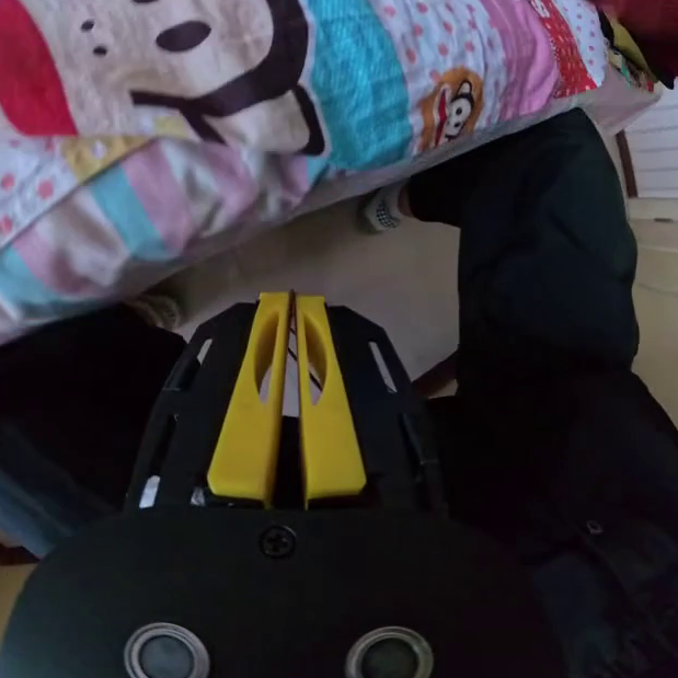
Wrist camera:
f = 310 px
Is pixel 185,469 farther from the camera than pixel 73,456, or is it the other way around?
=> Pixel 73,456
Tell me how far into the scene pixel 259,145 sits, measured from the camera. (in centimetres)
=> About 13.0 centimeters
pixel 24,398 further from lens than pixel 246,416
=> Yes
